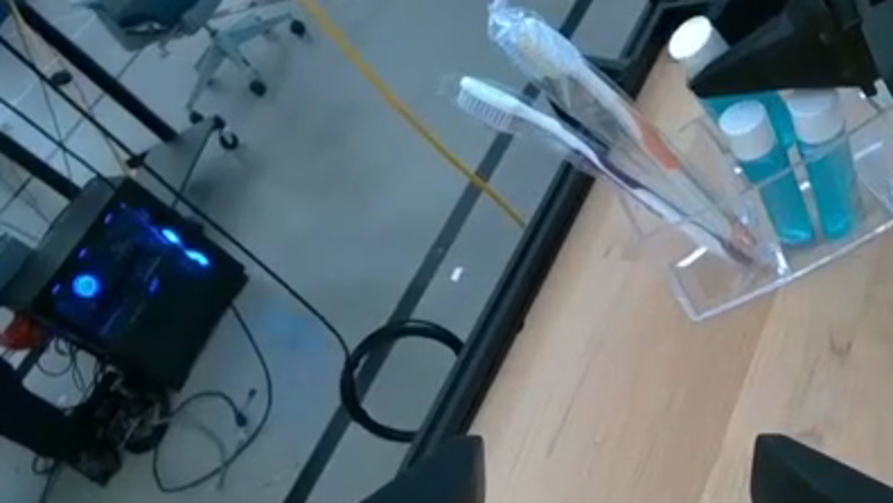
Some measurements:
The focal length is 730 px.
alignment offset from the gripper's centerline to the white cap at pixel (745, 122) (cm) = 8.4 to the right, 3.0 up
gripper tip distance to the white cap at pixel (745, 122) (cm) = 28.2
